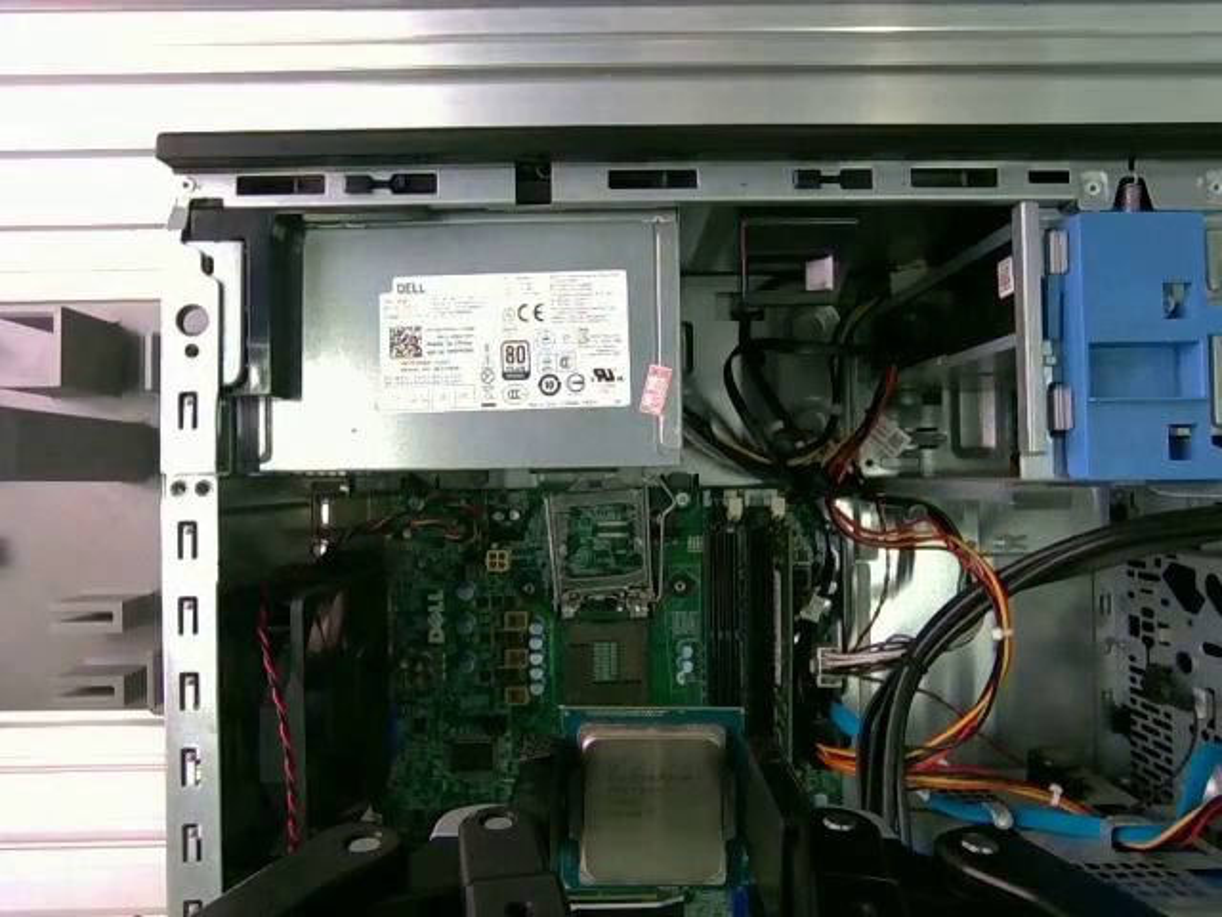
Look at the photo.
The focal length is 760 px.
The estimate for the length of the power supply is 12 centimetres.
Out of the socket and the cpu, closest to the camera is the cpu.
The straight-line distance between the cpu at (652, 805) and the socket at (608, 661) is 23 centimetres.
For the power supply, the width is 8 centimetres.
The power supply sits 23 centimetres from the camera.
